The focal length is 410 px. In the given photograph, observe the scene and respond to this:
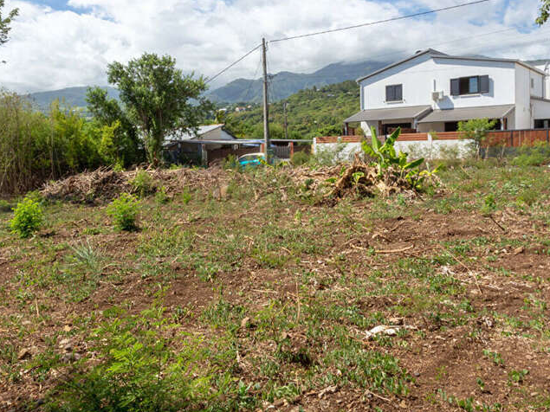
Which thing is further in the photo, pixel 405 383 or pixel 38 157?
pixel 38 157

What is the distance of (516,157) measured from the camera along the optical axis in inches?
503

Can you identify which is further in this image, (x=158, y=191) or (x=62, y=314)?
(x=158, y=191)

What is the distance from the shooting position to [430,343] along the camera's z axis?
3003 millimetres

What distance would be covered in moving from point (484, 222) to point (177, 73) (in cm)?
1451

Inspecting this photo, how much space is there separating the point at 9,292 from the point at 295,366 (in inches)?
114

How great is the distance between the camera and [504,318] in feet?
11.0

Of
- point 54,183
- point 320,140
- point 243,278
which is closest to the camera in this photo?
point 243,278

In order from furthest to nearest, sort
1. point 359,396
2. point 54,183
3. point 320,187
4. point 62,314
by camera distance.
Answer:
point 54,183
point 320,187
point 62,314
point 359,396

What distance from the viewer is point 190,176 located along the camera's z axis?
10343mm

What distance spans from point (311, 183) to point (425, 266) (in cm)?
431

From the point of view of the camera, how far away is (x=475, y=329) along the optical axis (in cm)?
317

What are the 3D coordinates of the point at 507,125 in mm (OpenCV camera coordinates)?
(11170, -4140, 21817)

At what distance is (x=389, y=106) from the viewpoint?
24.2 m

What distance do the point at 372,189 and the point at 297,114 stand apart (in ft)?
148

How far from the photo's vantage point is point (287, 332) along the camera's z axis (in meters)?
3.06

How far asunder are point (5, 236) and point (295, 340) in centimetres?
532

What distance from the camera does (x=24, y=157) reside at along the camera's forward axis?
1128 centimetres

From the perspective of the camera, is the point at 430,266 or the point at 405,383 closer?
the point at 405,383

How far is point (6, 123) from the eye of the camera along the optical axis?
33.7 feet

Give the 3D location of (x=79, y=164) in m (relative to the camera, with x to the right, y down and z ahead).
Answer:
(-6.64, -1.39, 12.79)

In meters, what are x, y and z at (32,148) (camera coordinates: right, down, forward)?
(-7.52, -1.77, 11.45)

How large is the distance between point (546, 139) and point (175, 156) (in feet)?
46.9
